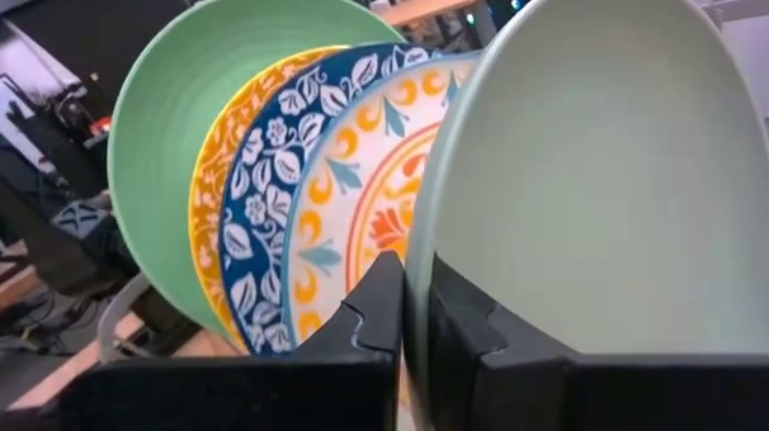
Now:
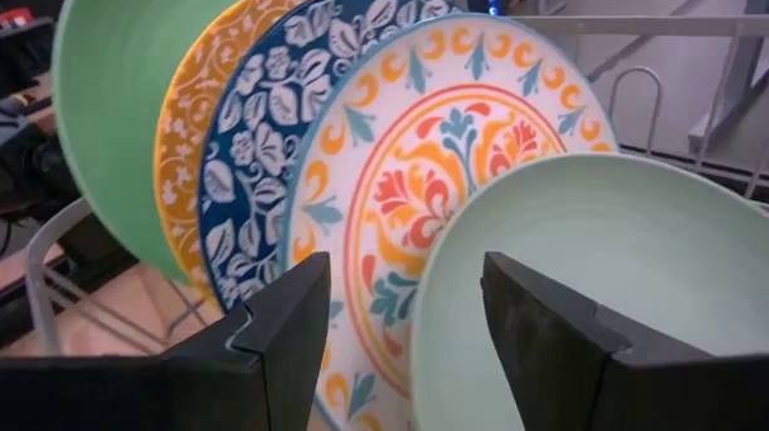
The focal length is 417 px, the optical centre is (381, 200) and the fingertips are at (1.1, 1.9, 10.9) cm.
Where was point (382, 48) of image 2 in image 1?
[356, 104]
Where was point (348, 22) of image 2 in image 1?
[336, 85]
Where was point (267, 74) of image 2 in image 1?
[268, 143]
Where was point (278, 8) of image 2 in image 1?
[279, 84]
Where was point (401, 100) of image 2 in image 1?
[383, 146]
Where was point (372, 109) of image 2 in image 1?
[355, 158]
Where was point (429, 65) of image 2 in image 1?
[405, 110]
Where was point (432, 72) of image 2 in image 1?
[408, 116]
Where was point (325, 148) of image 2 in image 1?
[314, 199]
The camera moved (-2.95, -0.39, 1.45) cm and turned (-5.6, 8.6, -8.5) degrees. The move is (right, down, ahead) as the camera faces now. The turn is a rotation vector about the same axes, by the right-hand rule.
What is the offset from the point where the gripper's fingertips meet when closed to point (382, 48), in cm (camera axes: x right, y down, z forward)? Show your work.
In image 1: (356, 104)
Lens distortion: small
Corrected for the turn = (356, 104) rotated by (5.6, -8.6, 8.5) degrees = (309, 50)
Disparity in x = 309 - 382 = -73 px
Pixels from centre = 309 - 381 = -72 px
Depth = (focal length · move right - pixels from centre · move ahead) / disparity = (417 · (-2.95) - (-72) · 1.45) / (-73) = (-1230.15 - (-104.4)) / (-73) = -1125.75 / (-73) = 15.4 cm
Right of the camera = (x - centre x) · depth / focal length = (382 - 381) · 15.4 / 417 = 0.0 cm
Down from the camera = (y - centre y) · depth / focal length = (48 - 200) · 15.4 / 417 = -5.6 cm
From the fingertips = (right, down, depth) - fingertips = (0.0, -5.6, 15.4) - (1.1, 1.9, 10.9) = (-1.1, -7.5, 4.5) cm
Would the fingertips close on that exact spot? no
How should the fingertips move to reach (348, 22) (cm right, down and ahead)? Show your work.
In image 1: (336, 85)
Lens distortion: small
Corrected for the turn = (336, 85) rotated by (5.6, -8.6, 8.5) degrees = (291, 26)
Disparity in x = 291 - 348 = -57 px
Pixels from centre = 291 - 381 = -90 px
Depth = (focal length · move right - pixels from centre · move ahead) / disparity = (417 · (-2.95) - (-90) · 1.45) / (-57) = (-1230.15 - (-130.5)) / (-57) = -1099.65 / (-57) = 19.3 cm
Right of the camera = (x - centre x) · depth / focal length = (348 - 381) · 19.3 / 417 = -1.5 cm
Down from the camera = (y - centre y) · depth / focal length = (22 - 200) · 19.3 / 417 = -8.2 cm
From the fingertips = (right, down, depth) - fingertips = (-1.5, -8.2, 19.3) - (1.1, 1.9, 10.9) = (-2.6, -10.1, 8.4) cm
Would the fingertips close on that exact spot? no
